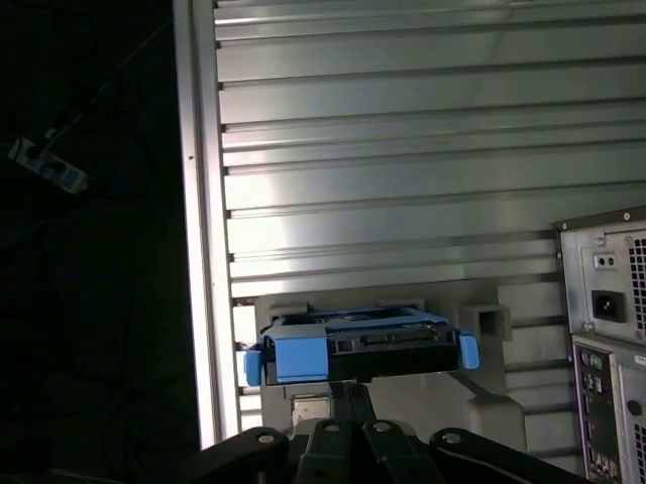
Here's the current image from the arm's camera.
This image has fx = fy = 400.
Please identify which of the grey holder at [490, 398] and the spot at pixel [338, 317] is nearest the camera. the grey holder at [490, 398]
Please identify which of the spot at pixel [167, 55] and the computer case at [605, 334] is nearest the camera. the computer case at [605, 334]
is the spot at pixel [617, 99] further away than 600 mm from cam no
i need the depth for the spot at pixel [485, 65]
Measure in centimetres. ~37.2 cm
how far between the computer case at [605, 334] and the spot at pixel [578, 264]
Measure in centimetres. ~6.2 cm
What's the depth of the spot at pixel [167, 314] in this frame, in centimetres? ~116.3 cm
